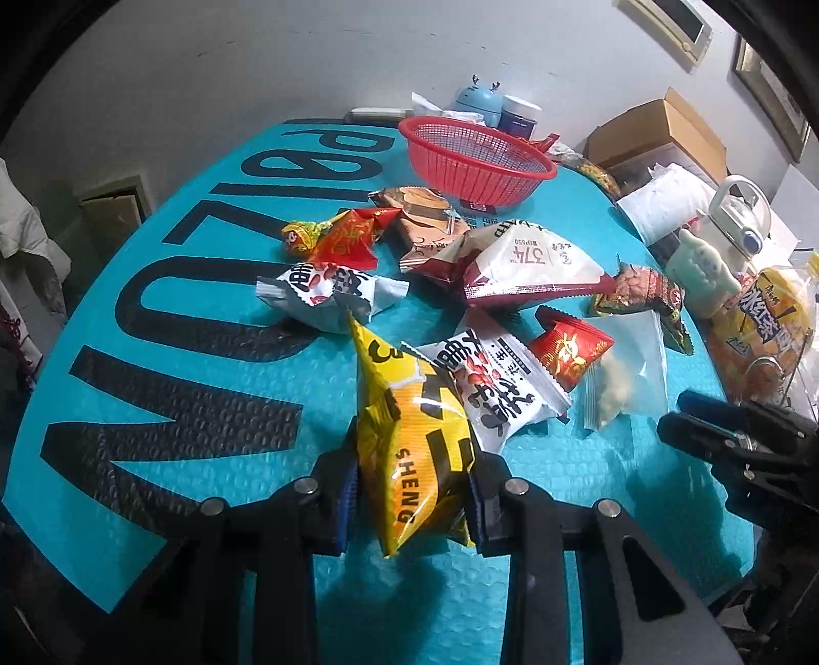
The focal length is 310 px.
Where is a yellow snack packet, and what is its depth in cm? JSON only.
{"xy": [416, 456], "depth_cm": 8.3}
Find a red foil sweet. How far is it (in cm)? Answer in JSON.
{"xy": [569, 345], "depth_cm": 15.0}
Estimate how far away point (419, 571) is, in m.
0.11
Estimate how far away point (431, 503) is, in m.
0.08
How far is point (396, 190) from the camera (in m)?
0.24
